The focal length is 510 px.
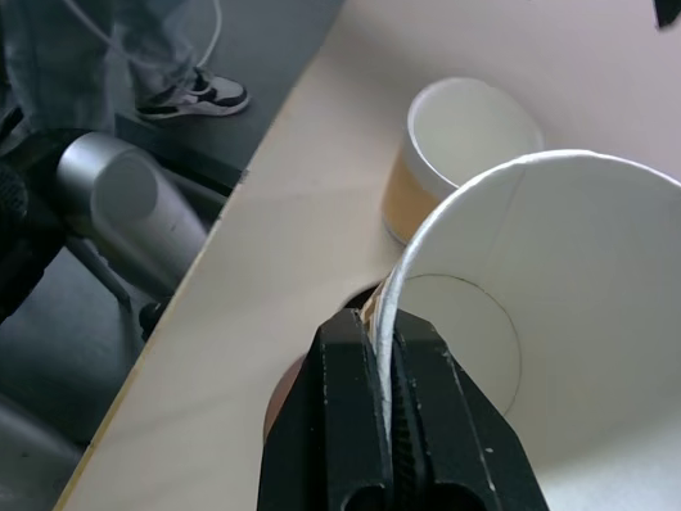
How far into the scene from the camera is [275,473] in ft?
0.197

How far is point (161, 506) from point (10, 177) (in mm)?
245

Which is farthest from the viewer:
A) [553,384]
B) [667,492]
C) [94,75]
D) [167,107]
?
[167,107]

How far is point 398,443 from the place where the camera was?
0.065 m

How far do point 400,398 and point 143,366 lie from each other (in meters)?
0.233

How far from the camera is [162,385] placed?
264 millimetres

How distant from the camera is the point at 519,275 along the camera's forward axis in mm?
136

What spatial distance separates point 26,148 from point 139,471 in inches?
11.51

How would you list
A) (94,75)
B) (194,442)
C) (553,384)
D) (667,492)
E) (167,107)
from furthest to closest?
(167,107) → (94,75) → (194,442) → (553,384) → (667,492)

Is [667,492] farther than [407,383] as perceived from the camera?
Yes

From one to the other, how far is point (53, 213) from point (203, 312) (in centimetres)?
18.1

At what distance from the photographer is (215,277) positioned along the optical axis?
295 millimetres

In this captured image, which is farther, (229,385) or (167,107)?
(167,107)

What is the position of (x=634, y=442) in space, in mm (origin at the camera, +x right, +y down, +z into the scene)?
(67, 43, 118)

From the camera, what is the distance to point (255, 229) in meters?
0.313

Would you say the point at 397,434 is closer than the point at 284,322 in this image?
Yes

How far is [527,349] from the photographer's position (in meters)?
0.149

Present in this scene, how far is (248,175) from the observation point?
32.7cm

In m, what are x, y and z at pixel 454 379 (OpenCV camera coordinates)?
(0.015, 0.017, 0.069)

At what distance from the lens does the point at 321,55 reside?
1.230 feet

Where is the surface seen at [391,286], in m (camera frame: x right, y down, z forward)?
(0.008, 0.005, 0.081)

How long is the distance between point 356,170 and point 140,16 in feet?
2.620
